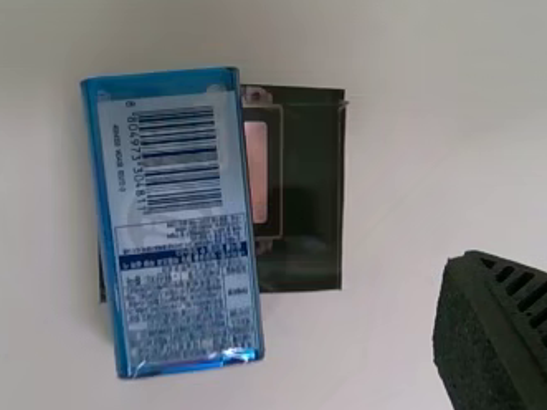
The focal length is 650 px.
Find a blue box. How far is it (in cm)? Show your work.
Location: (180, 228)
Edges: (158, 73), (193, 370)
Size in pixels = √((193 - 158)² + (370 - 73)²) = 299 px
Actual size ≈ 7.5 cm
Depth = focal length × actual size / size in pixels = 650 × 7.5 / 299 = 16.3 cm
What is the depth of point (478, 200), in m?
0.197
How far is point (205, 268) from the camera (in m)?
0.162
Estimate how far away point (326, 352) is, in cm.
19.5
